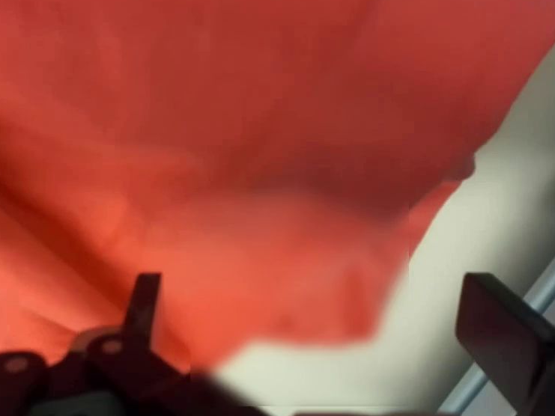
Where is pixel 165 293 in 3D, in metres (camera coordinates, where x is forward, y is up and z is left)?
(0.202, -0.032, 0.042)

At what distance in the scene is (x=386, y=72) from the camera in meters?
0.154

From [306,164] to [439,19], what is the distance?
51 mm

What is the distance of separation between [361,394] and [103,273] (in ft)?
0.496

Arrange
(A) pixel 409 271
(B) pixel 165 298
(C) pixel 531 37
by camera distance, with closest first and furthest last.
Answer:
1. (C) pixel 531 37
2. (B) pixel 165 298
3. (A) pixel 409 271

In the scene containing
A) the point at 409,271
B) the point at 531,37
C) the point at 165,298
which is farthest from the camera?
the point at 409,271

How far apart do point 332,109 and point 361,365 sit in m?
0.149

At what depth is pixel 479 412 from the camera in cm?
22.5

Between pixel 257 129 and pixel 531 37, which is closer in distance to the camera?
pixel 531 37

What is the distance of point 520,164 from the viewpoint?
21.8cm

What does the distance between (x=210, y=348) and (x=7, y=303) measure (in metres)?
0.080

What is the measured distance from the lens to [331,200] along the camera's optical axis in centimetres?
17.2

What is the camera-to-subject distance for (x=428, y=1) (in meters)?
0.147

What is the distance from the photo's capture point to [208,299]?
20.4cm

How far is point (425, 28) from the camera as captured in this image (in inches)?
5.83

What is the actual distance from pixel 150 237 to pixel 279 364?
105 mm

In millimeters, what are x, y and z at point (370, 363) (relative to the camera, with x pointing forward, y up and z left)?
(266, -74, -43)

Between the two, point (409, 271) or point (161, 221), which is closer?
point (161, 221)

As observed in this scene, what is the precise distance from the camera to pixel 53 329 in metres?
0.188

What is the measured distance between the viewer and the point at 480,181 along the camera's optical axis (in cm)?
22.0

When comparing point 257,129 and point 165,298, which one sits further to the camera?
point 165,298

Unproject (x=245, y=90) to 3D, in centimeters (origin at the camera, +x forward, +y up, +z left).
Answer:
(16.9, 3.6, 1.0)
